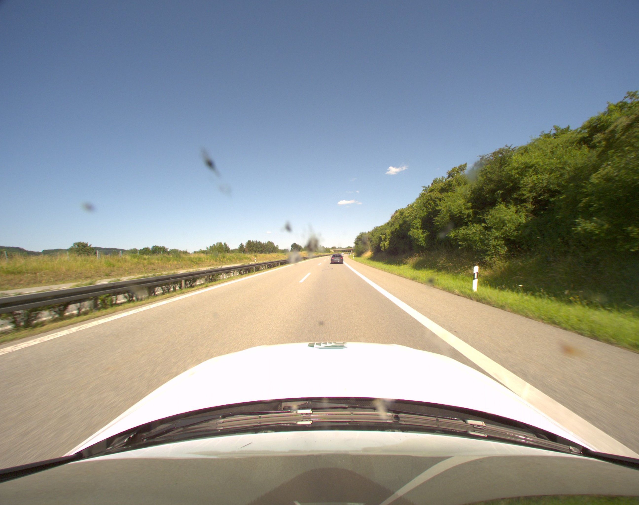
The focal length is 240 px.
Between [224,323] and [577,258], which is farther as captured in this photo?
[577,258]

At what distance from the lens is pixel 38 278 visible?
19.2 metres

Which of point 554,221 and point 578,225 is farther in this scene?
point 554,221

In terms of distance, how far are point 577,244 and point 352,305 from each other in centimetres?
930

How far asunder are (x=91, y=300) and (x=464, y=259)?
1809 centimetres

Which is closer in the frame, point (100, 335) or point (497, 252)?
point (100, 335)

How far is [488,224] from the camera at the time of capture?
12379 millimetres

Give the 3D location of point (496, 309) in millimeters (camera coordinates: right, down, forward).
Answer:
(4423, 1481, 6123)

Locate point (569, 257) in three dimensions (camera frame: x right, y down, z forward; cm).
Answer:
(922, 23, 897)

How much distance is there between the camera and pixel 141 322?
17.5ft

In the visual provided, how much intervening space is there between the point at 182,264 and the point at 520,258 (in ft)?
135

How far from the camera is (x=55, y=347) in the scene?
390 cm

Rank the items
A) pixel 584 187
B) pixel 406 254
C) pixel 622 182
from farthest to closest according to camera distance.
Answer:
pixel 406 254 → pixel 584 187 → pixel 622 182

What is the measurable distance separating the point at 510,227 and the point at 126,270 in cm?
3472

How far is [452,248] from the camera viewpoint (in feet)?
62.8

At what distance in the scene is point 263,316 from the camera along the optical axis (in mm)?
5628

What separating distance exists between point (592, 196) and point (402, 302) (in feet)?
23.2

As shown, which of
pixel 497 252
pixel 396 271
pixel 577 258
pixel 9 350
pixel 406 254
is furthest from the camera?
pixel 406 254

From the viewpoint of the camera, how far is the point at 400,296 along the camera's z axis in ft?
27.1

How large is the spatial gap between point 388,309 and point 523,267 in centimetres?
848

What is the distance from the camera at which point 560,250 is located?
9.51m

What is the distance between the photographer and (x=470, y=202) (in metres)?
14.9

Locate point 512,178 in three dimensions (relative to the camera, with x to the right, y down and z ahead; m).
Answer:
(9.83, -3.73, 12.48)
